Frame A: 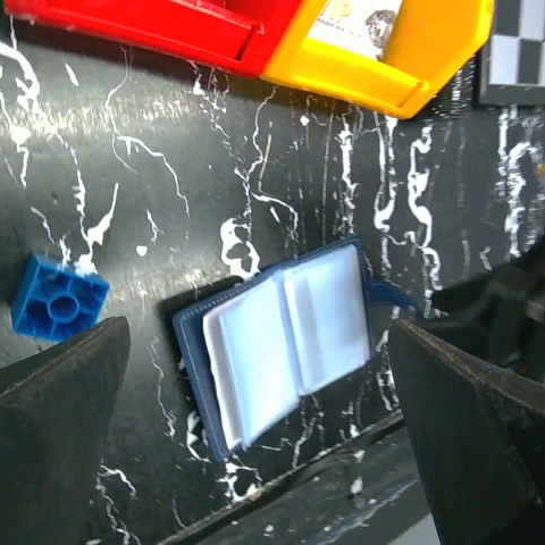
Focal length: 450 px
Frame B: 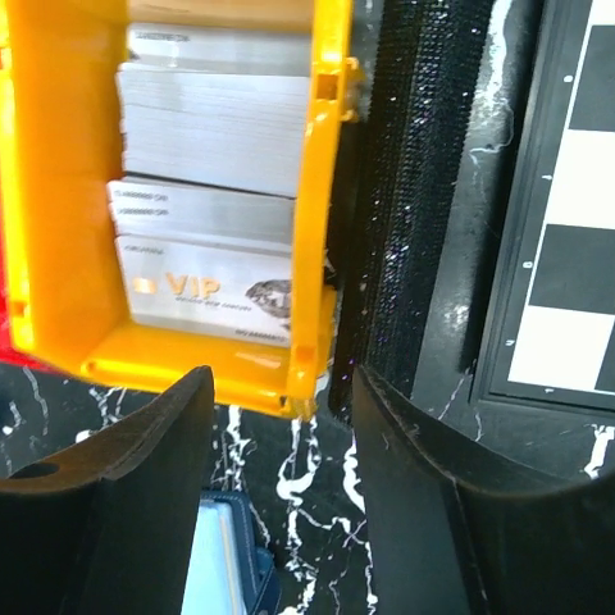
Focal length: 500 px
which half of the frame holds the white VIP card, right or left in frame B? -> Left.
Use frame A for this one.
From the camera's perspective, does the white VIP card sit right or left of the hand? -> Right.
